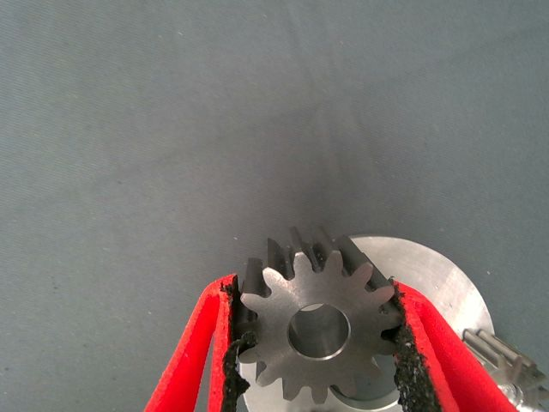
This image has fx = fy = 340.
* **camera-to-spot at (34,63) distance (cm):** 17
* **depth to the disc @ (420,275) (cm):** 18
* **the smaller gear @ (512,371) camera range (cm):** 16
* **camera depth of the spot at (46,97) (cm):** 17
